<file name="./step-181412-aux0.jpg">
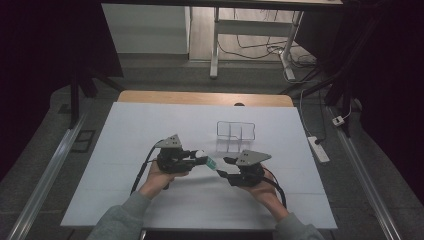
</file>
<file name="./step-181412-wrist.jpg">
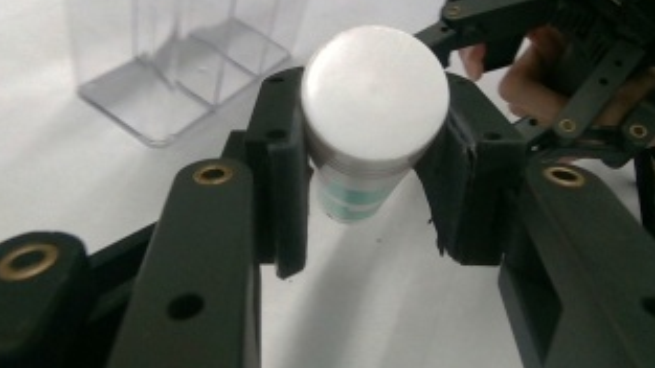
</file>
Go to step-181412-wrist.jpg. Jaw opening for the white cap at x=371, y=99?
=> 3.0 cm
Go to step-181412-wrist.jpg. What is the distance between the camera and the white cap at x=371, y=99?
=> 9.3 cm
